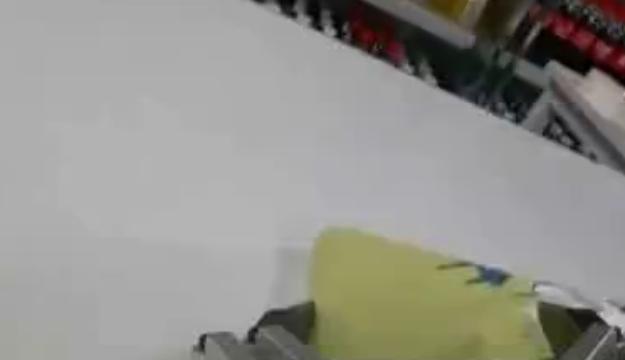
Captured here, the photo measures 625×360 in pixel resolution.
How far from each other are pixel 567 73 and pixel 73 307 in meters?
1.21

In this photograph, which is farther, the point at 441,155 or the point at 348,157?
the point at 441,155

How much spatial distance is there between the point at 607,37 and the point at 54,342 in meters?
1.52

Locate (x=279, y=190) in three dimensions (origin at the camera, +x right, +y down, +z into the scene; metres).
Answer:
(-0.018, 0.006, 0.329)

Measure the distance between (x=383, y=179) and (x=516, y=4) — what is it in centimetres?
99.7

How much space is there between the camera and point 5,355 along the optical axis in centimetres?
19.1

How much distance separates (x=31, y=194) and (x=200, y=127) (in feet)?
0.38

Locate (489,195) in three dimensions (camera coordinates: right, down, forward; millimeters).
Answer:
(151, 14, 457)

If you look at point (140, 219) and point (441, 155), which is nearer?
point (140, 219)

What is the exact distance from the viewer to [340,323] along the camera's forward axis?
25.0 cm

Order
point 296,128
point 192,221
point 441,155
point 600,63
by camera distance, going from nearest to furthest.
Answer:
1. point 192,221
2. point 296,128
3. point 441,155
4. point 600,63

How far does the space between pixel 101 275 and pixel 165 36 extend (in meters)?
0.24

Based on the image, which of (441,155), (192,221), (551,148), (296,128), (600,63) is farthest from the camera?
(600,63)

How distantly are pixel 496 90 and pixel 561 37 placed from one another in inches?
10.42

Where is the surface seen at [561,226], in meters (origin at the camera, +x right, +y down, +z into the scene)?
(0.224, 0.042, 0.472)

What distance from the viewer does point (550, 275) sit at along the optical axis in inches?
15.40

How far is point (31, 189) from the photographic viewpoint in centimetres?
25.2

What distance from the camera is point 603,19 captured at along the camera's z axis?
1.35 m

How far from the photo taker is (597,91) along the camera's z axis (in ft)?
3.64

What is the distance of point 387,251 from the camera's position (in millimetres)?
298

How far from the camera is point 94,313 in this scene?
215 millimetres

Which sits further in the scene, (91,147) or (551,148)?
(551,148)

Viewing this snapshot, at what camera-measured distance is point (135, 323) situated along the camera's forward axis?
0.718ft
